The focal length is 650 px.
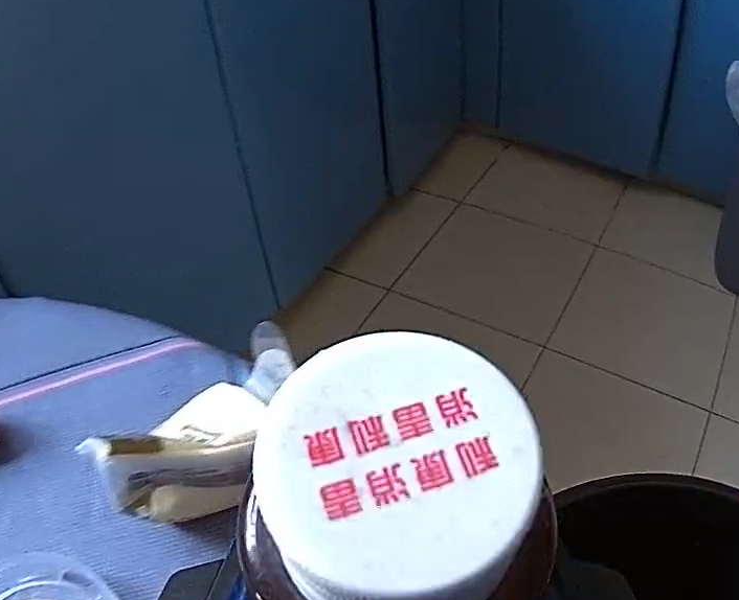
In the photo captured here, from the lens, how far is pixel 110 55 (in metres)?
0.615

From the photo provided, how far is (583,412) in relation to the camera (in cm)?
94.2

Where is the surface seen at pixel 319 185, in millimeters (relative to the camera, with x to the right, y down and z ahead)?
(-82, -190, 1058)

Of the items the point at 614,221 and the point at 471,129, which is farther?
the point at 471,129

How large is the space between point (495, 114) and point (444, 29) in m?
0.266

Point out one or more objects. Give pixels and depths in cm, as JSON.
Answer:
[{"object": "brown jar", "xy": [399, 520], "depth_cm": 5.9}, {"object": "cream wrapper", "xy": [179, 464], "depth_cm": 19.1}, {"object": "black bin", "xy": [713, 572], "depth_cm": 30.1}]

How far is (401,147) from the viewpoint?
1.252m

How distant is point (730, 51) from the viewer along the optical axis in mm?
1018

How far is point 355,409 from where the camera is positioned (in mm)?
66

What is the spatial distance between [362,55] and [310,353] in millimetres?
507

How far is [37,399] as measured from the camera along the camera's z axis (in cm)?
26.2

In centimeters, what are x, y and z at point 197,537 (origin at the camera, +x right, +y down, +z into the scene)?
(-6.2, 8.3, 21.1)

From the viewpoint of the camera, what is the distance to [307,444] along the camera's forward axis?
0.207ft

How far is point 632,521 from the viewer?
0.296 m

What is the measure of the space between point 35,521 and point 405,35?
3.544ft

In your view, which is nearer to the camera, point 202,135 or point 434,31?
point 202,135

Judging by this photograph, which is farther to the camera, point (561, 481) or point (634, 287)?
point (634, 287)

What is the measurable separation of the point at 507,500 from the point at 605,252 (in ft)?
4.026
